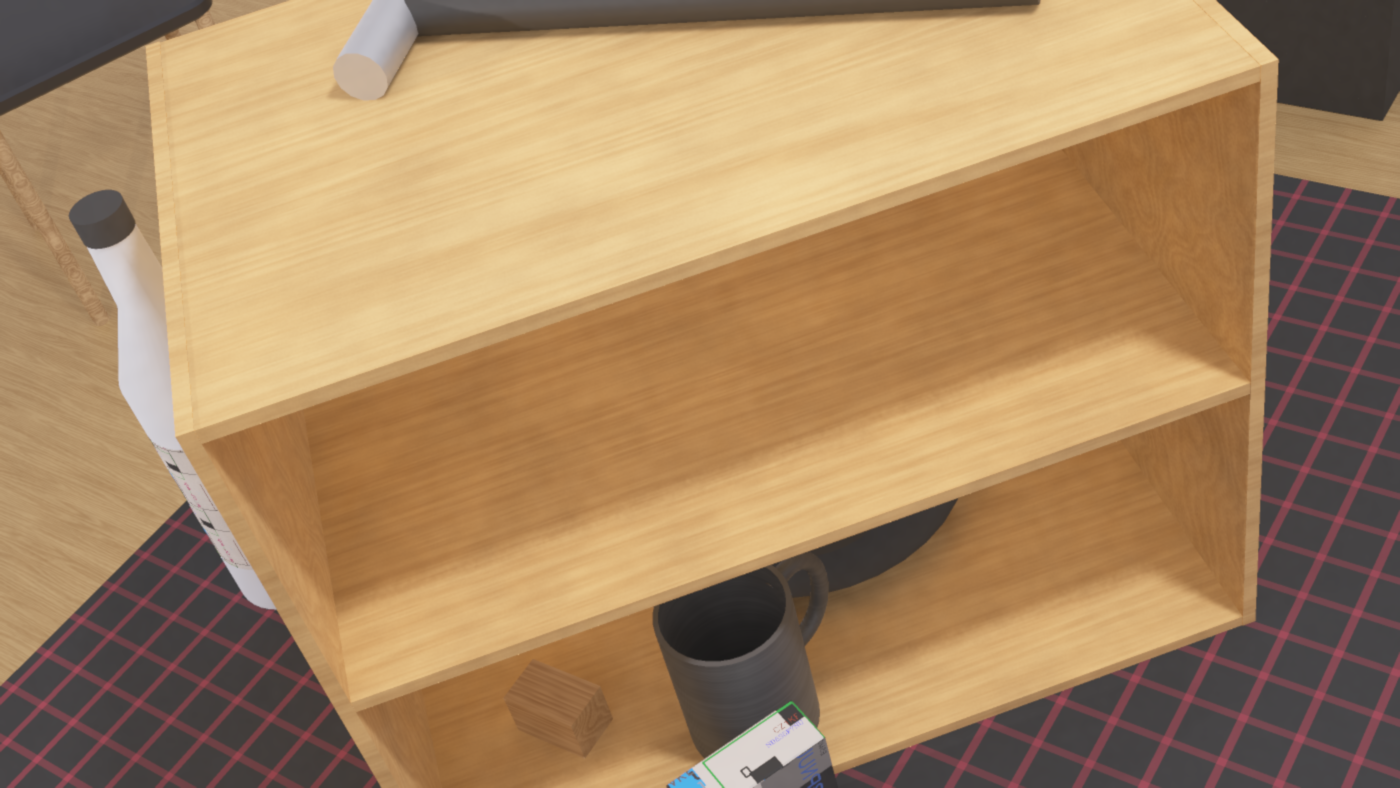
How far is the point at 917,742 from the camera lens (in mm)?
934

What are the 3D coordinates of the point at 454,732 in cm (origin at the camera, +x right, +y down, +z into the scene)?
(-14.2, 19.6, 99.3)

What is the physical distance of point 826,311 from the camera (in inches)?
36.04

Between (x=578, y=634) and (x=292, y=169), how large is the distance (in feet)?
1.199

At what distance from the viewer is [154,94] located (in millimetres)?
855

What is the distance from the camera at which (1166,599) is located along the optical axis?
0.961 meters

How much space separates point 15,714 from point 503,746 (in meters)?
0.335

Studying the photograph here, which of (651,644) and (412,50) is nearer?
(412,50)

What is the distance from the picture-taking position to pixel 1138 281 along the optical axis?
0.884 m

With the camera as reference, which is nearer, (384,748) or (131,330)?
(384,748)

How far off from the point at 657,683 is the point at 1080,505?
273mm

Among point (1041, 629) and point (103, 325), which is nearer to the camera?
point (1041, 629)

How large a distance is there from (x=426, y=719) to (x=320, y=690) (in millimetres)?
87

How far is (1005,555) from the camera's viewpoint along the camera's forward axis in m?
1.006

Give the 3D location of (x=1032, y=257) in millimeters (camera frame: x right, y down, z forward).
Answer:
(177, -73, 914)

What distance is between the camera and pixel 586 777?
0.953 m

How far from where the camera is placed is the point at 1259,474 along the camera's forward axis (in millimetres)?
866
